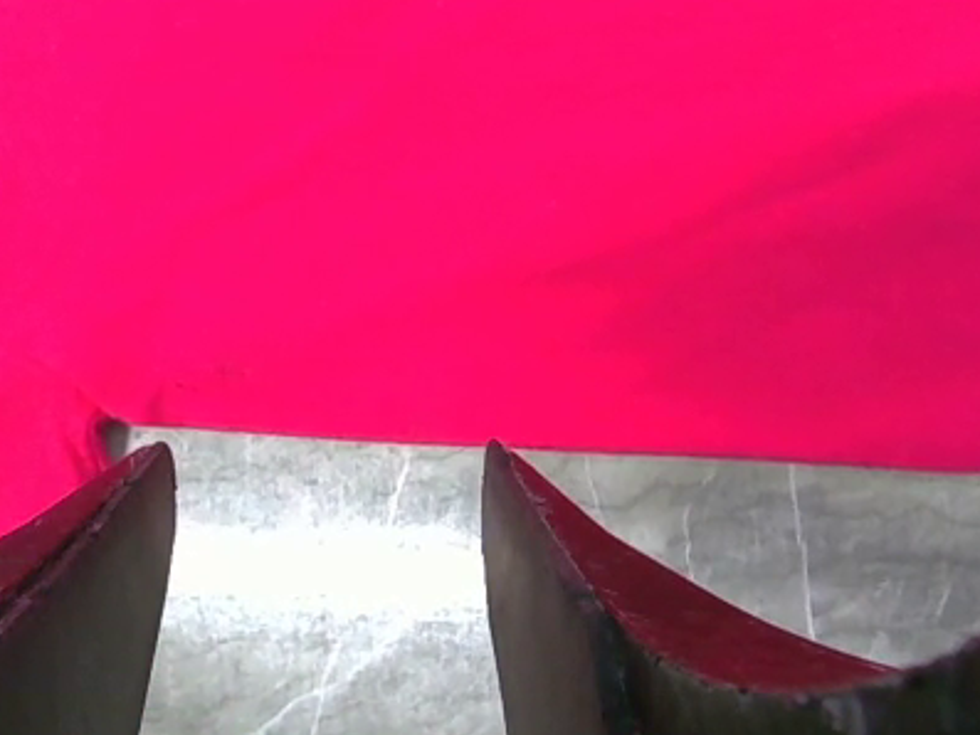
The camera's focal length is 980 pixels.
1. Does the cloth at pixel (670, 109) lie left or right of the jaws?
right
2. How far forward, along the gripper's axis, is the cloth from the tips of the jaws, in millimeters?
94 millimeters
